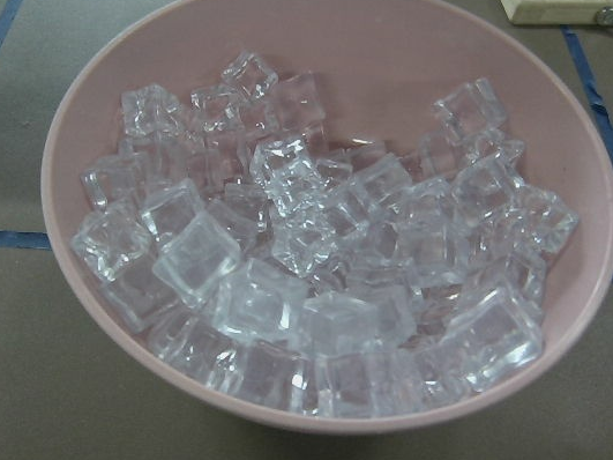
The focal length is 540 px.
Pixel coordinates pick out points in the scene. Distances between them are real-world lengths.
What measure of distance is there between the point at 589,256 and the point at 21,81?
332mm

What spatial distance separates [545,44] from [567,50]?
0.051ft

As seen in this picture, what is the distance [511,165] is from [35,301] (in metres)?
0.231

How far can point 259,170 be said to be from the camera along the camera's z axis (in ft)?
0.802

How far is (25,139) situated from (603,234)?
0.299 meters

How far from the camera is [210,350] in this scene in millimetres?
174

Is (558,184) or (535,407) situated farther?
(535,407)

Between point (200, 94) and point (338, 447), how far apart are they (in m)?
0.172

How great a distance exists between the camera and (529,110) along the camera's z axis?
9.35 inches

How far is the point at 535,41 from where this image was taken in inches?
15.65

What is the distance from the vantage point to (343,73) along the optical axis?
27.4cm

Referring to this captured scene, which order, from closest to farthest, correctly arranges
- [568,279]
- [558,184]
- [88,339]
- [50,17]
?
[568,279]
[558,184]
[88,339]
[50,17]

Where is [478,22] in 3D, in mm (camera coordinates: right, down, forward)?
(75, -91, 242)

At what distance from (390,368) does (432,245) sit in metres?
0.064

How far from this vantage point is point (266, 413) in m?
0.145

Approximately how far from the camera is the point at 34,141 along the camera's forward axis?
31.0 cm

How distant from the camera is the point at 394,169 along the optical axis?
0.243m

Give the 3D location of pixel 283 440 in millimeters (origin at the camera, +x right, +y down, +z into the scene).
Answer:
(-10, 92, 232)

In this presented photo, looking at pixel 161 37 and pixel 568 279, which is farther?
pixel 161 37

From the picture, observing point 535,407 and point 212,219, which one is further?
point 535,407

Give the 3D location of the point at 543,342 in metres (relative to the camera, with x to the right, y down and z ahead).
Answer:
(0.075, 0.036, 0.174)

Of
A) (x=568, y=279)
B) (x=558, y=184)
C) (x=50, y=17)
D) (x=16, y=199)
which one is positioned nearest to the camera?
(x=568, y=279)

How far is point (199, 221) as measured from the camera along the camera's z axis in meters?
0.194
